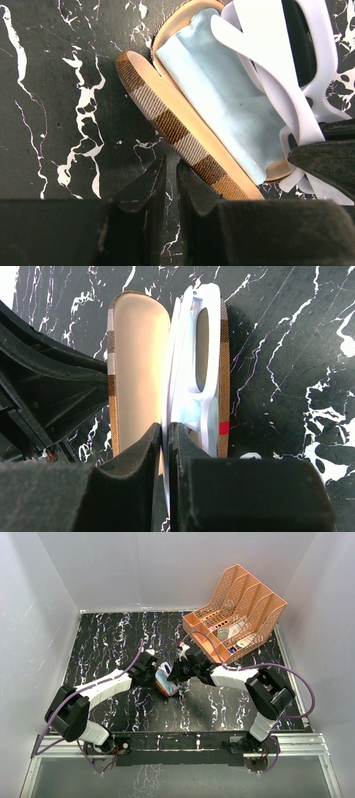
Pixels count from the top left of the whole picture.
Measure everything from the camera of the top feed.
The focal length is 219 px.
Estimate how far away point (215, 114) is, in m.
0.175
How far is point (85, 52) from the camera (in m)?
0.158
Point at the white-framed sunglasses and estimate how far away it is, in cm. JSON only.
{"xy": [277, 61], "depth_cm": 10.3}
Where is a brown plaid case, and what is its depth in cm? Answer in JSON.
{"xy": [166, 119], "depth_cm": 10.6}
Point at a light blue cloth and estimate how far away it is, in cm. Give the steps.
Pixel: (216, 94)
Endpoints: (183, 28), (276, 160)
Span in pixels = sqrt((276 - 183)**2 + (160 - 28)**2) = 161 px
Actual span ~ 13.9 cm
Distance = focal length * actual span / span in pixels = 219 * 13.9 / 161 = 18.9 cm
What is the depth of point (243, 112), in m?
0.181
